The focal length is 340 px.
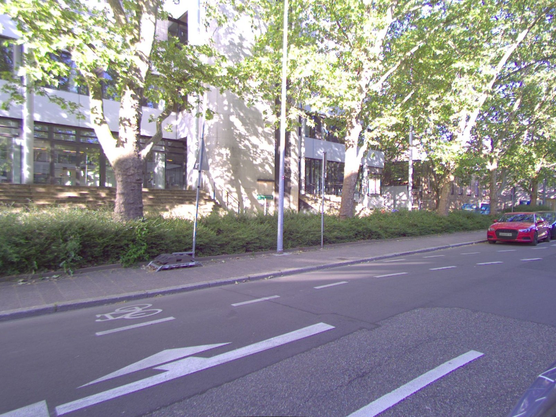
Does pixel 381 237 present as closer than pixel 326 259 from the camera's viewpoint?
No

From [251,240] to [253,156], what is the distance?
1049 centimetres

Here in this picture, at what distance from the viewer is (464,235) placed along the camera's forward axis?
1767 cm

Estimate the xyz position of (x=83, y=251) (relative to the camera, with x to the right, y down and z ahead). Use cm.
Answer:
(-430, 91, 756)

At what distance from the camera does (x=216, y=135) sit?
62.2 feet

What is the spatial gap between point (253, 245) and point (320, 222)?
11.6 feet

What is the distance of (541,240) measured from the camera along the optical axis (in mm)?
16051

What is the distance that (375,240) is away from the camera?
1409 centimetres

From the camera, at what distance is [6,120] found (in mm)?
20106

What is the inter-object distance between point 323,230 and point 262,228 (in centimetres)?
248

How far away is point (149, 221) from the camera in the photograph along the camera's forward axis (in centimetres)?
887

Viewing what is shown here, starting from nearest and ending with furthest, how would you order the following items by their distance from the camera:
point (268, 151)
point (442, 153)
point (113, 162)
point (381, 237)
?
point (113, 162) < point (381, 237) < point (442, 153) < point (268, 151)

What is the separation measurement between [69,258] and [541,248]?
15531mm

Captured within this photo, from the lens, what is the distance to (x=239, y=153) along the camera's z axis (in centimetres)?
1938

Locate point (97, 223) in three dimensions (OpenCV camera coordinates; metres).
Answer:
(-4.12, 0.34, 7.78)

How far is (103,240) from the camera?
294 inches

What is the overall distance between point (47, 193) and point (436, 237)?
55.3 feet

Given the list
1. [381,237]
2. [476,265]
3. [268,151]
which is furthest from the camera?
[268,151]

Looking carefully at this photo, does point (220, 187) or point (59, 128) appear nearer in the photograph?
point (220, 187)

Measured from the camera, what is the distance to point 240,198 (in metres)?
19.5

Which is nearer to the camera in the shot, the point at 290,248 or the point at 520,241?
the point at 290,248

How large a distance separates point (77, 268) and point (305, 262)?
537cm

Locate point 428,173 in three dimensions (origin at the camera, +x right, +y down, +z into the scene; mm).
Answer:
(21439, -4794, 49484)
